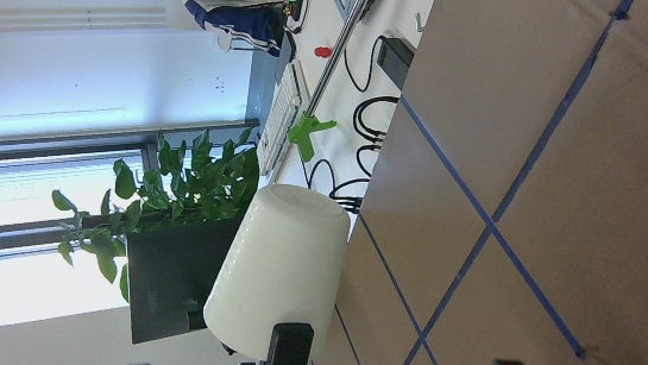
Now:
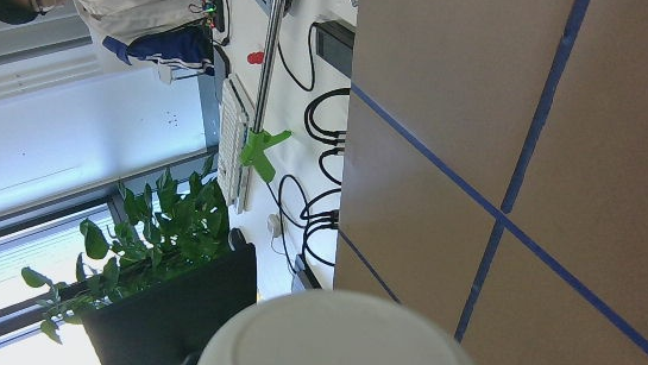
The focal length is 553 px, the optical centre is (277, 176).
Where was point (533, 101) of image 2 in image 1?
[533, 141]
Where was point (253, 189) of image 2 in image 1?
[288, 166]
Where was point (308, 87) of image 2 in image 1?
[362, 88]
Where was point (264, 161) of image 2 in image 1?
[307, 142]
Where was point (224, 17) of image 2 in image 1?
[301, 8]
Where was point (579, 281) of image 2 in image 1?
[535, 282]
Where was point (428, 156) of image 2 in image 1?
[447, 166]
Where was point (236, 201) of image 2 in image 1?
[269, 173]
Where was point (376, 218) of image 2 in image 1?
[393, 208]
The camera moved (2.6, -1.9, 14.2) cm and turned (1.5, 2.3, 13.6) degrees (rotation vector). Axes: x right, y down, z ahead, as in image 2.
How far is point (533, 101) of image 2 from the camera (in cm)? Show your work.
In image 1: (533, 141)
Lens distortion: small
With the camera's turn undone = (533, 141) rotated by (-1.5, -2.3, -13.6) degrees = (493, 100)
Disparity in x = 493 − 533 = -40 px
Pixels from centre = 493 − 277 = 216 px
Depth = (focal length × move right − pixels from centre × move ahead) ÷ disparity = (553 × 2.6 − 216 × 14.2) ÷ (-40) = (1437.8 − 3067.2) ÷ (-40) = -1629.4 ÷ (-40) = 40.7 cm
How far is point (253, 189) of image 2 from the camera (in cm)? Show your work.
In image 1: (288, 166)
Lens distortion: small
With the camera's turn undone = (288, 166) rotated by (-1.5, -2.3, -13.6) degrees = (265, 181)
Disparity in x = 265 − 253 = 12 px
Pixels from centre = 265 − 277 = -12 px
Depth = (focal length × move right − pixels from centre × move ahead) ÷ disparity = (553 × 2.6 − (-12) × 14.2) ÷ 12 = (1437.8 − (-170.4)) ÷ 12 = 1608.2 ÷ 12 = 134.0 cm
